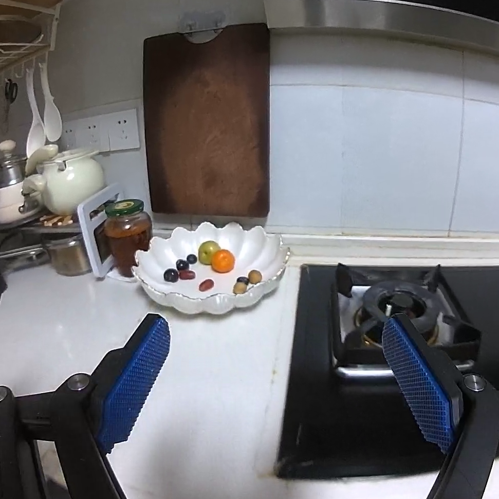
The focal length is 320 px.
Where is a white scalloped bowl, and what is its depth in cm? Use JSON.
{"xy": [261, 251], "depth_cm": 63.9}
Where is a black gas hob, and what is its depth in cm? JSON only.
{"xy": [347, 420], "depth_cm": 29.9}
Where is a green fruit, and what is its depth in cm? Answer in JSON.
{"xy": [207, 251], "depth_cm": 62.2}
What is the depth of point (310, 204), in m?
0.660
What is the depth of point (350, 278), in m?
0.502
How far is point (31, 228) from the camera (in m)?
0.535
